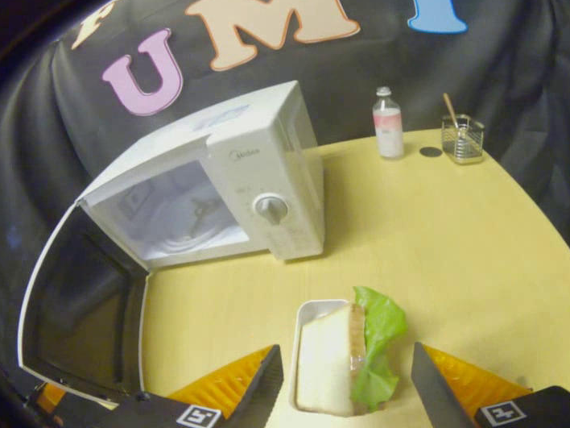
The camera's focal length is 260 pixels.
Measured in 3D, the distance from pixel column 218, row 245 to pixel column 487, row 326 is 442 mm.
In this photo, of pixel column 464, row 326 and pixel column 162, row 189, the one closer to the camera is pixel column 464, row 326.
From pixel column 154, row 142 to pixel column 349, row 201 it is 398 mm.
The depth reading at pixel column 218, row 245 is 453 mm.
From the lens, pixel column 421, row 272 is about 315 mm away.
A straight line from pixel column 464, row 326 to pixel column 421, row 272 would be 109 mm long.
